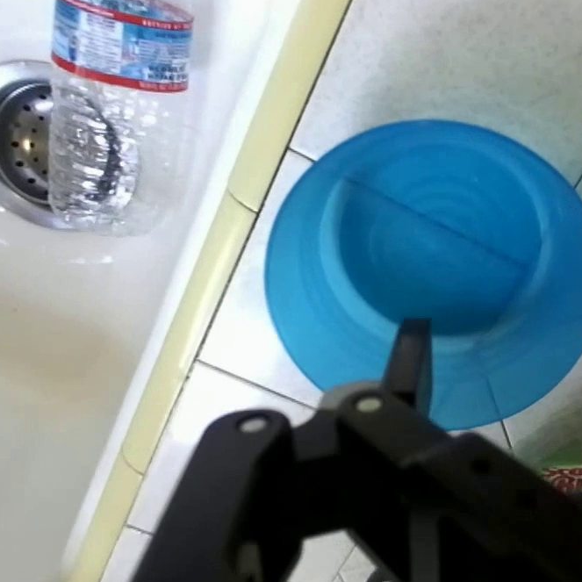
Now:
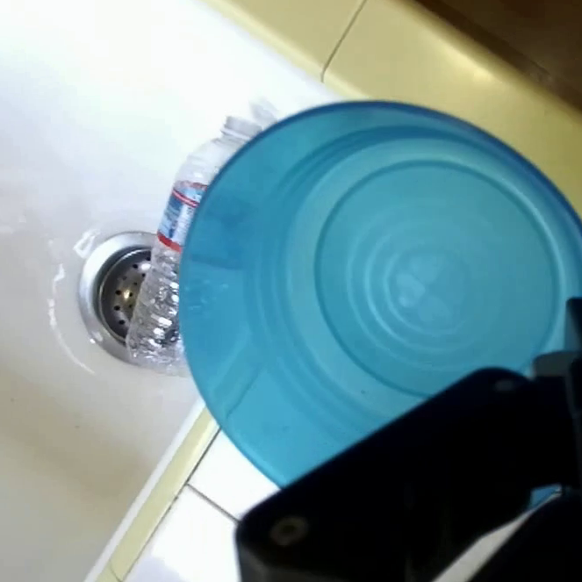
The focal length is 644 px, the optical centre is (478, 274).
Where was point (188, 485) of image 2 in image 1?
[198, 361]
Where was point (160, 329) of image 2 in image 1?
[90, 182]
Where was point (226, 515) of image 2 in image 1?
[252, 385]
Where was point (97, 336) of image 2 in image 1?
[5, 202]
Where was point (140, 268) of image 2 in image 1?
[36, 109]
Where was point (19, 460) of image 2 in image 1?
out of view
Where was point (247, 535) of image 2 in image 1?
on the gripper
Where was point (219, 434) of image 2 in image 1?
[225, 298]
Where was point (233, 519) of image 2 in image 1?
[262, 388]
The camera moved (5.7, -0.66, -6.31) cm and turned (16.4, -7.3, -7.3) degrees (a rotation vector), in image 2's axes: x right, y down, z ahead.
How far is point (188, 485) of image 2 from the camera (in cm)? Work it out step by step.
In image 1: (198, 361)
Lens distortion: small
Without the rotation = (198, 361) rotated by (-16.4, 7.3, 7.3) degrees = (254, 519)
Disparity in x = 254 - 188 = 66 px
Pixels from centre = 254 - 478 = -224 px
Depth = (focal length · move right - pixels from centre · move ahead) / disparity = (644 · 5.7 - (-224) · (-6.31)) / 66 = (3670.8 - 1413.44) / 66 = 2257.36 / 66 = 34.2 cm
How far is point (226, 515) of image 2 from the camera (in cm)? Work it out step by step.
In image 1: (252, 385)
Lens distortion: small
Without the rotation = (252, 385) rotated by (-16.4, 7.3, 7.3) degrees = (301, 554)
Disparity in x = 301 - 226 = 75 px
Pixels from centre = 301 - 478 = -177 px
Depth = (focal length · move right - pixels from centre · move ahead) / disparity = (644 · 5.7 - (-177) · (-6.31)) / 75 = (3670.8 - 1116.87) / 75 = 2553.93 / 75 = 34.1 cm
